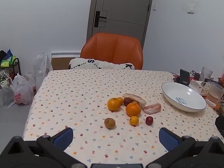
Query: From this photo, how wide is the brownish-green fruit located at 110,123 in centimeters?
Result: 2.8 centimetres
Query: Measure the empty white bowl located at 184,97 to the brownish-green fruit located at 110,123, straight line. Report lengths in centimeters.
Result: 38.2 centimetres
